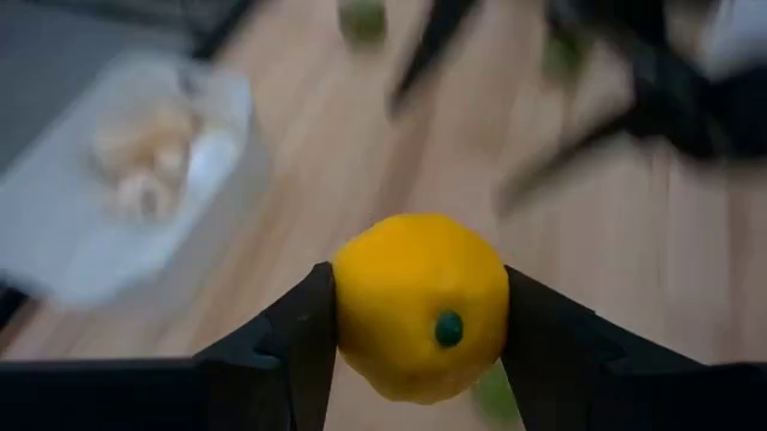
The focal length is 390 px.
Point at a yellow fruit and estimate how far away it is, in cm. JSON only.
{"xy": [422, 281], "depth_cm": 8.6}
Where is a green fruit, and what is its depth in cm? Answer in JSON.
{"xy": [361, 23], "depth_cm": 41.1}
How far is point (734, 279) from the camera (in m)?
0.284
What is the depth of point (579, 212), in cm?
32.0
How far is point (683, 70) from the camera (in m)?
0.153
